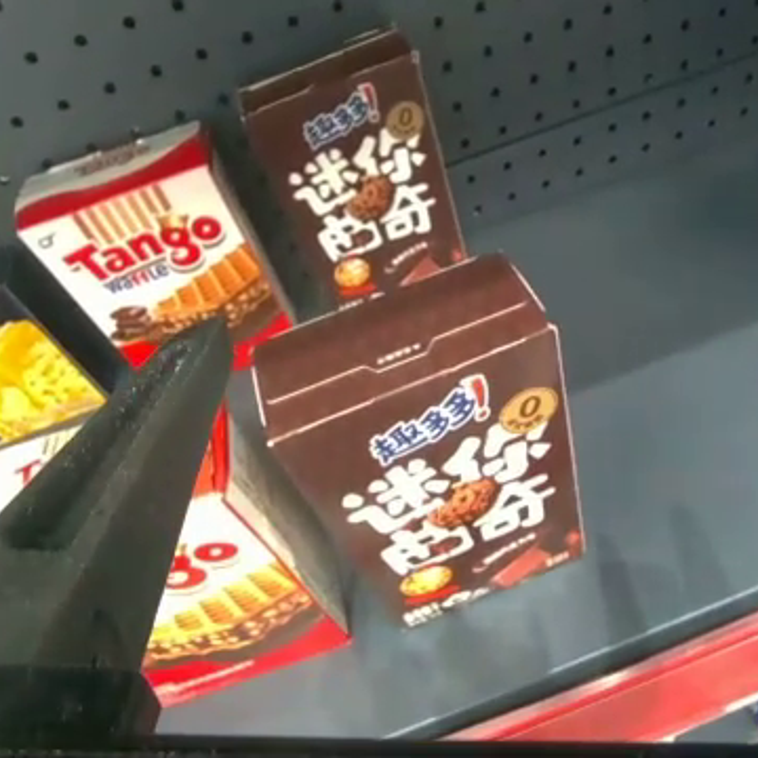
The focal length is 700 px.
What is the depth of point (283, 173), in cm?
36.9
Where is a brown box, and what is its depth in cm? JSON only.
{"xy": [409, 388], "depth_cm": 20.3}
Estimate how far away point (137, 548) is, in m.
0.088
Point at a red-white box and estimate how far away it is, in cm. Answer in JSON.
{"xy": [133, 224], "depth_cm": 35.2}
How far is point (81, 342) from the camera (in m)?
0.426
